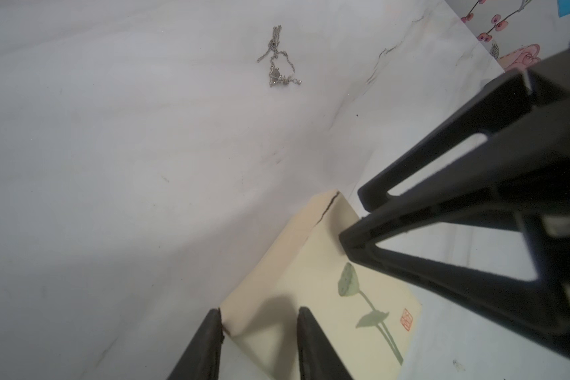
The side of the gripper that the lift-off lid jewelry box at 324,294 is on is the right.
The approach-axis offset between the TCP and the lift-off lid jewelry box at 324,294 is 1.4 centimeters.
